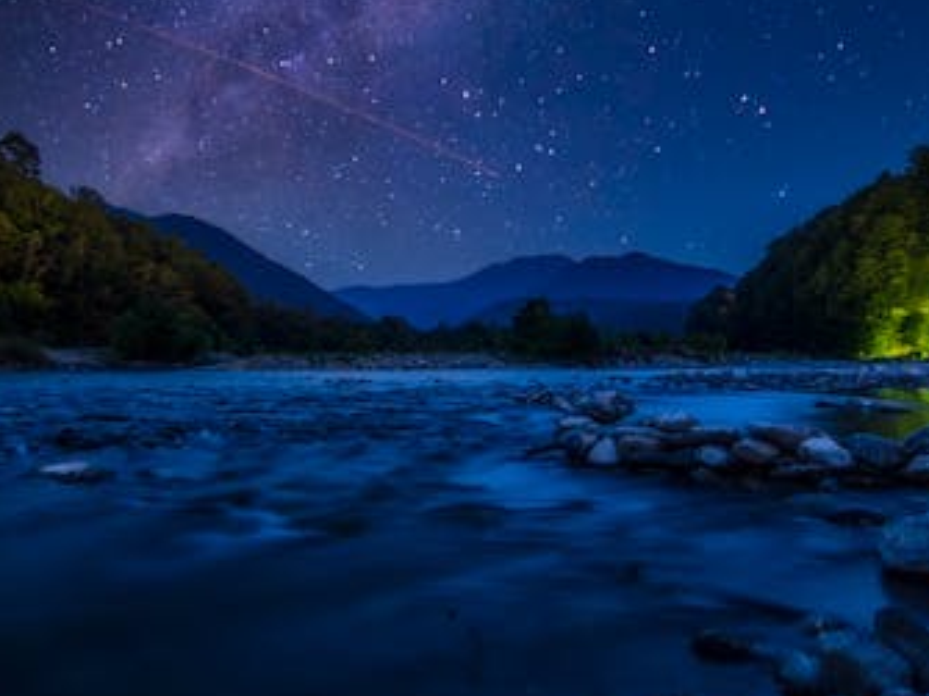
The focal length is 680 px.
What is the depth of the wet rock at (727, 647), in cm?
274.8
